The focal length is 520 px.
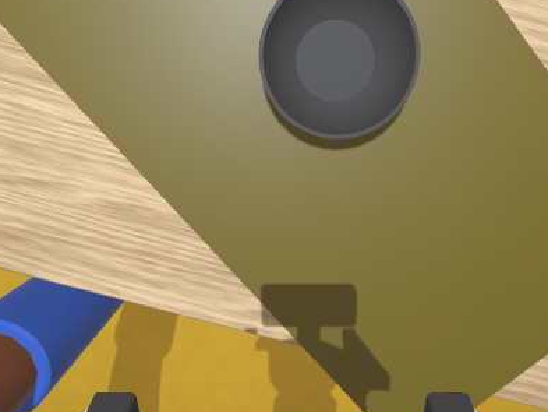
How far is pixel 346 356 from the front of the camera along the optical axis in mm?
435

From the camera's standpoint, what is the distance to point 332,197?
41.0cm

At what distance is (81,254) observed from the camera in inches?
16.66

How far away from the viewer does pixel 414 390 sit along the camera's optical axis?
0.439 m

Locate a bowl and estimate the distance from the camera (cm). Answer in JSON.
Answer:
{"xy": [339, 53], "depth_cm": 38.6}

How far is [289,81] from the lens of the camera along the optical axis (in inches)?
15.17

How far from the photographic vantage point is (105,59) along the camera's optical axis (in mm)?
395

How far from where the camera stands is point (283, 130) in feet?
1.317

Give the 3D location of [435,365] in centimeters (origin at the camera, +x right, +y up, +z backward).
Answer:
(13.9, -13.7, -43.5)

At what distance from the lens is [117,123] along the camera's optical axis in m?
0.403

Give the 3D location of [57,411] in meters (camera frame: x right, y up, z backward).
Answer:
(-0.527, -0.502, -1.270)
